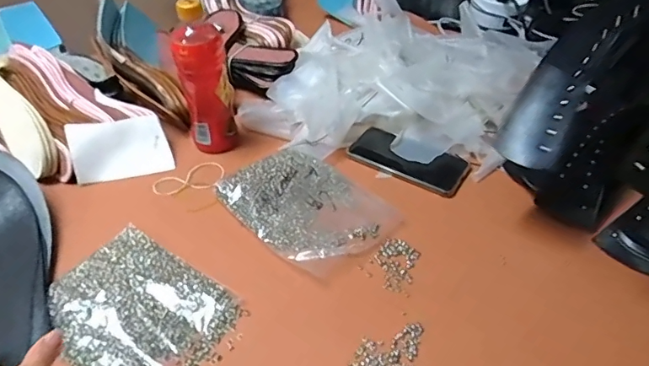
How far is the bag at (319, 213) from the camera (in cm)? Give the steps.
Opposite edges: (242, 168), (367, 251)
Physical size parallel to the image plane ≈ 18.0 cm
Size in the image = sqrt((367 - 242)^2 + (251 - 168)^2) = 150 px
Focal length ≈ 470 px
Depth = focal length * physical size / size in the image = 470 * 18.0 / 150 = 56.4 cm
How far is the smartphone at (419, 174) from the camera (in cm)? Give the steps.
Opposite edges: (357, 139), (463, 181)
Physical size parallel to the image plane ≈ 15.4 cm
Size in the image = sqrt((463 - 357)^2 + (181 - 139)^2) = 114 px
Depth = focal length * physical size / size in the image = 470 * 15.4 / 114 = 63.5 cm
